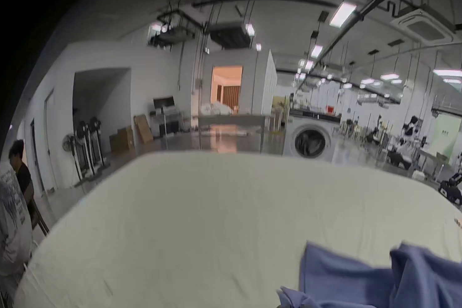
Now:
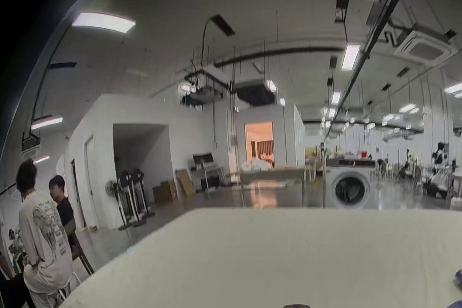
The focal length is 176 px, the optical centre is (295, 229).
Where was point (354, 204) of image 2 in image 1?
[313, 157]
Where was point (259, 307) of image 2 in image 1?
[190, 244]
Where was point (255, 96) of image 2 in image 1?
[229, 38]
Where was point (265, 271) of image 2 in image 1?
[202, 210]
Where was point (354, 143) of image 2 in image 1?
[326, 99]
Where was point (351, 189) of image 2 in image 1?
[312, 142]
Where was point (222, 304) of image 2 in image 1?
[157, 242]
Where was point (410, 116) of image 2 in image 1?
[390, 85]
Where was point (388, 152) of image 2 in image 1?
[360, 114]
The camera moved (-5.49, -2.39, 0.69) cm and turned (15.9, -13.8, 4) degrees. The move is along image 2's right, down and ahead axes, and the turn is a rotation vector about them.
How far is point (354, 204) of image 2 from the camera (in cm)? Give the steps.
Same point in image 1: (313, 157)
Lens distortion: too large to triangulate
Depth: about 203.7 cm
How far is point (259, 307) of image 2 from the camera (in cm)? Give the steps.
Same point in image 1: (190, 244)
Lens distortion: too large to triangulate
Depth: about 32.9 cm
